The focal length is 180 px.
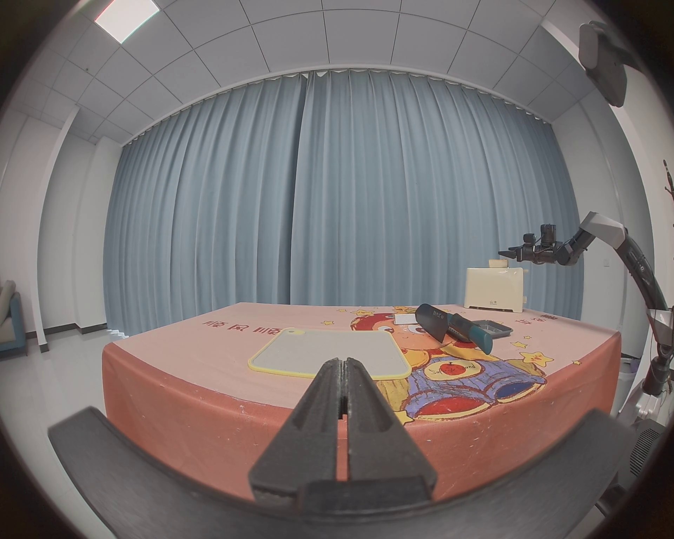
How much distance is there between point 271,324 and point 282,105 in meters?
1.822

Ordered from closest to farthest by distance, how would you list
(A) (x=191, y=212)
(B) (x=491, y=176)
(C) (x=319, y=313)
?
1. (C) (x=319, y=313)
2. (B) (x=491, y=176)
3. (A) (x=191, y=212)

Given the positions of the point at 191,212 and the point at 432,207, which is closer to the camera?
the point at 432,207

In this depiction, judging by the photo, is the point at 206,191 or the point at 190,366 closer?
the point at 190,366

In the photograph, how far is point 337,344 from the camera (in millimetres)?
346

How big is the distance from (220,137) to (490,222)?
2.437m

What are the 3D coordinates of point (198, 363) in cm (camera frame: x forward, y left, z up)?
(23.2, 22.2, -15.3)

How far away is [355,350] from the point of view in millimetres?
313

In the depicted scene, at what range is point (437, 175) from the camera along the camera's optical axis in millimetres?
1168

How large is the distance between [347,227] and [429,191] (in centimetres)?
66.4

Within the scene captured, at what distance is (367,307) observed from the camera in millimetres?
694

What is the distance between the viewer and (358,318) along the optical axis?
0.538 m

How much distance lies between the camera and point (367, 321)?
509mm

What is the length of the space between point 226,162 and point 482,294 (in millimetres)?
1896

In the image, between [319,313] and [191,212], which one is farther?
[191,212]

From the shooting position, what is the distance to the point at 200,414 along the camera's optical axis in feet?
0.485

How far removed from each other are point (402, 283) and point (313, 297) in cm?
60.4

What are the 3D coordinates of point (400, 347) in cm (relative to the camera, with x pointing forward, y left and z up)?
(32.9, -12.3, -15.4)

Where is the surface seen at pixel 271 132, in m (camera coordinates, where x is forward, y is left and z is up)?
(1.248, 0.534, 1.117)

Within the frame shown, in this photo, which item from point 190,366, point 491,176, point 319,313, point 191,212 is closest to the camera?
point 190,366

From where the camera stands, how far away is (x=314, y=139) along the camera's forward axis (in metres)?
1.241

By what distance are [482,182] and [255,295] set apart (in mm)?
1950

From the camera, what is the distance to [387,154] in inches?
47.28
